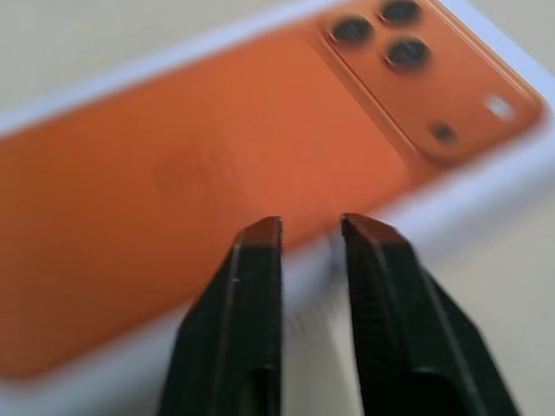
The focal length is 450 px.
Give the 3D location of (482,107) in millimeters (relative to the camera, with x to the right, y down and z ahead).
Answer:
(57, -28, 123)

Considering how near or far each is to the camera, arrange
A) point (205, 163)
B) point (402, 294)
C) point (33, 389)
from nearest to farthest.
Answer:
point (402, 294) < point (33, 389) < point (205, 163)

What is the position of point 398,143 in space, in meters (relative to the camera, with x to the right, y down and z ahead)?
(0.032, -0.017, 0.119)

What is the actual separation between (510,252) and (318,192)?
52mm

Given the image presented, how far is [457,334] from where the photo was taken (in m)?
0.062

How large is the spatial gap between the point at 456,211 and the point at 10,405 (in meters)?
0.108

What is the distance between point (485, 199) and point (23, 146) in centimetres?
12.6

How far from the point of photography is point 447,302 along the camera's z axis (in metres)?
0.067

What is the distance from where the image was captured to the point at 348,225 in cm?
8.7

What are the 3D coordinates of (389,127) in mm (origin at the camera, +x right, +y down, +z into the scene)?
(31, -22, 122)

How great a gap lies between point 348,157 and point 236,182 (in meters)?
0.030

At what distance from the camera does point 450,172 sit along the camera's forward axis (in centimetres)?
11.5

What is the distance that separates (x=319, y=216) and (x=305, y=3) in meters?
0.085

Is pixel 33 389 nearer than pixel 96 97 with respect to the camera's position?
Yes

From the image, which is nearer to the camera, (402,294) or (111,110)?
(402,294)

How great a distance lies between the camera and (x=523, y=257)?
0.113m

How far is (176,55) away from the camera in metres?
0.144

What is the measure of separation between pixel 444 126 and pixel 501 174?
2.0 centimetres

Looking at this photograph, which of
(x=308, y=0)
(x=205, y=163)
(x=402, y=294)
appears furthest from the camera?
(x=308, y=0)

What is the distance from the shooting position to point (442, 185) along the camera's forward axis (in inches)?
4.45

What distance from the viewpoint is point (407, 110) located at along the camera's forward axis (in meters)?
0.124

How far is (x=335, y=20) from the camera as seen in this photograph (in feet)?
0.474
